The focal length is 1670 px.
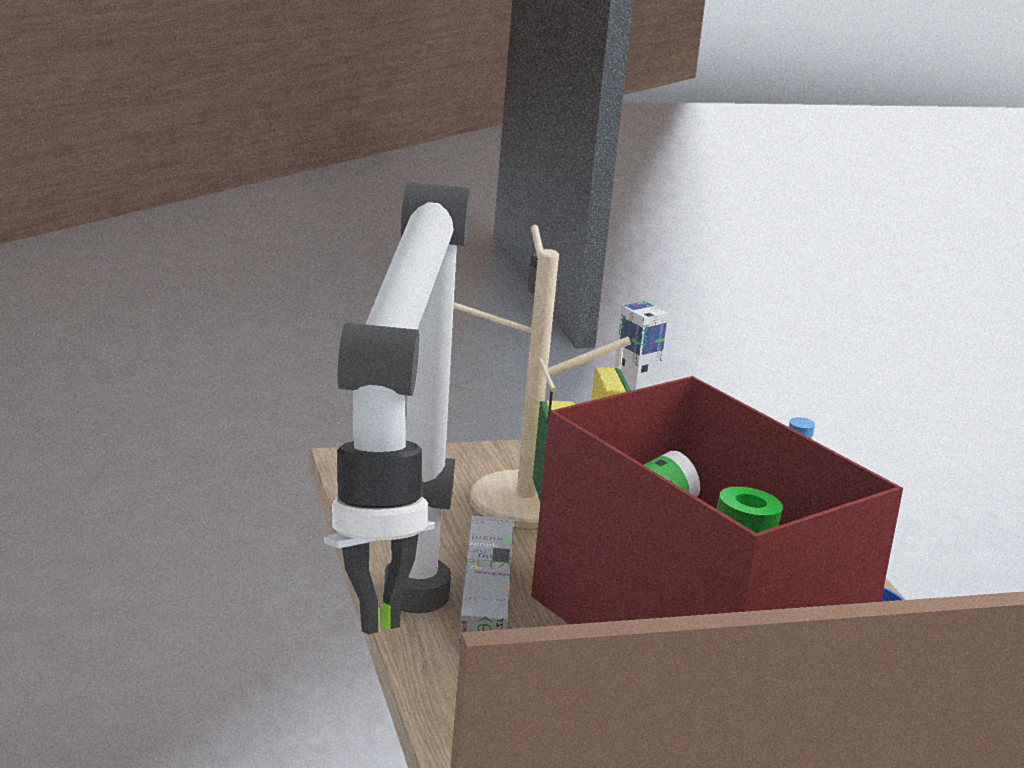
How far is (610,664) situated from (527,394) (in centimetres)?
65.2

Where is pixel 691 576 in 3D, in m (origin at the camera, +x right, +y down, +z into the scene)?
(0.169, 0.182, 1.571)

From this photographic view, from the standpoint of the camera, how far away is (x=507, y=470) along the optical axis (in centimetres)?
203.1

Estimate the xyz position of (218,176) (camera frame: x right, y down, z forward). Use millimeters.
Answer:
(-889, -629, 5048)

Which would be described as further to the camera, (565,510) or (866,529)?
(565,510)

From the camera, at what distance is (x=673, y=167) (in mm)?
5730

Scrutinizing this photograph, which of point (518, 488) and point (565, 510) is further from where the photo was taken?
point (518, 488)

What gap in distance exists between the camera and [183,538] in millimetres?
3124

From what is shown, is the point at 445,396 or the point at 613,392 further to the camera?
the point at 613,392

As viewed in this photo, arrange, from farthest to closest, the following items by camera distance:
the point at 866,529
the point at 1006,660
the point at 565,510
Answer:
the point at 565,510
the point at 866,529
the point at 1006,660

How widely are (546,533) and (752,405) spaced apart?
2.231 metres

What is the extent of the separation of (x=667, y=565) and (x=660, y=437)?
0.249m

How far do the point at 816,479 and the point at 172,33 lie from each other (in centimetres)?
347.6

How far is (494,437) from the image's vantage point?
11.933 feet

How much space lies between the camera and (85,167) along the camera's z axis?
4640 millimetres

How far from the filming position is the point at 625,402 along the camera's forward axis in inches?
69.37

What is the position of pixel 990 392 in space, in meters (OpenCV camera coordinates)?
(1.179, 0.021, 4.104)

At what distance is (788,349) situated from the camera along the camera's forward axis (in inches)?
167.63

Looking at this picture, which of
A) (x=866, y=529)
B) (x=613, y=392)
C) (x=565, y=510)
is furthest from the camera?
(x=613, y=392)

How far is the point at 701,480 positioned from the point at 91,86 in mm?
3194

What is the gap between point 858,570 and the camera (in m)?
1.610

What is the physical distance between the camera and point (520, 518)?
192.2 cm

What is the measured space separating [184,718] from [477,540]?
38.99 inches
